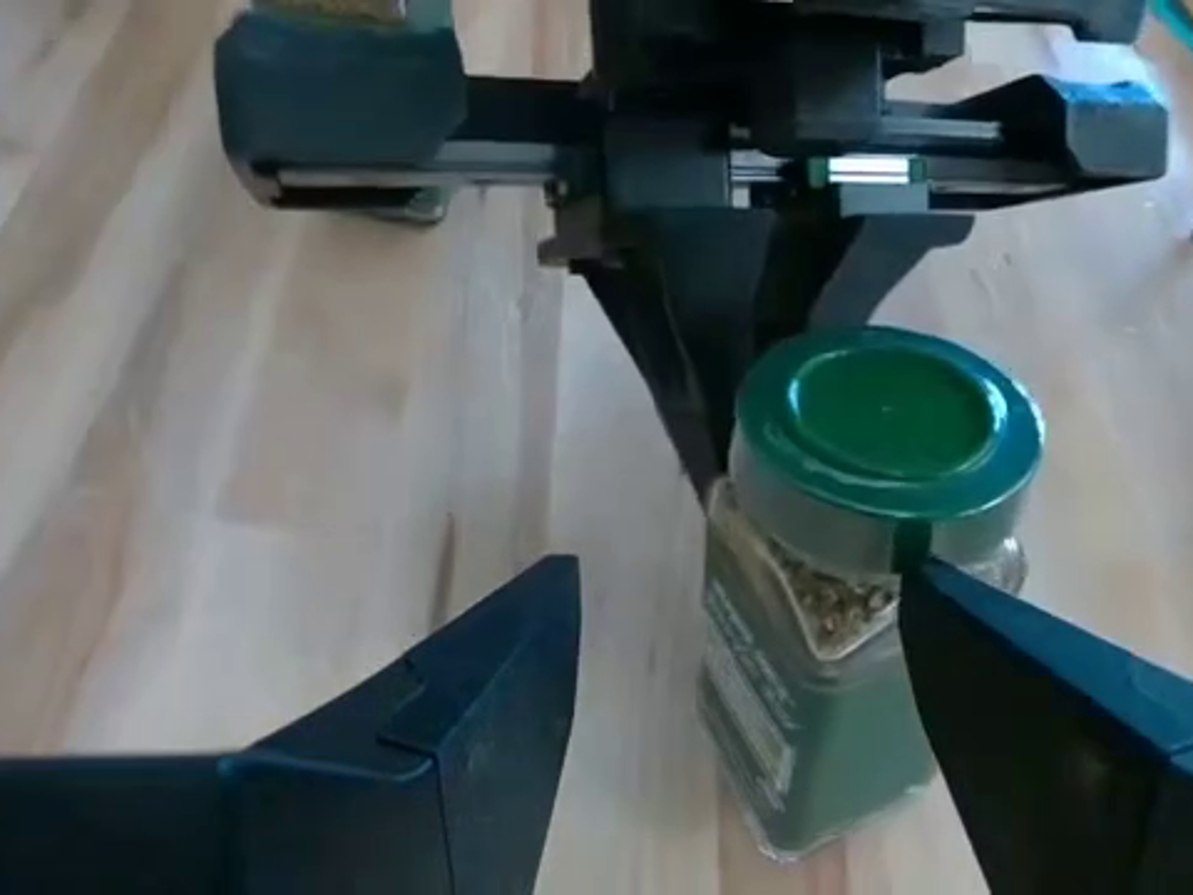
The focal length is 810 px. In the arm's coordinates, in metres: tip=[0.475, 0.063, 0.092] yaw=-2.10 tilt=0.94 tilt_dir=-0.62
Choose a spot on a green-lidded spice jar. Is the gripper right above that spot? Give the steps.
Green-lidded spice jar: pixel (856, 610)
Where the gripper would land: (663, 757)
Gap right in the picture: about 0.018 m
Gap up in the picture: about 0.001 m
Picture right, in the arm's axes = (cos(yaw), sin(yaw)) = (cos(-2.10), sin(-2.10)) = (-0.505, -0.863)
Picture up, in the arm's axes = (-sin(yaw), cos(yaw)) = (0.863, -0.505)
Move = gap right * picture right + gap up * picture up = 0.018 * (-0.505, -0.863) + 0.001 * (0.863, -0.505) = (-0.008, -0.016) m
Goal = tip + move = (0.475, 0.063) + (-0.008, -0.016) = (0.467, 0.047) m
Distance to move = sqrt((-0.008)^2 + (-0.016)^2) = 0.018 m
Lined up (within 0.02 m)? 0.018 < 0.02, so yes
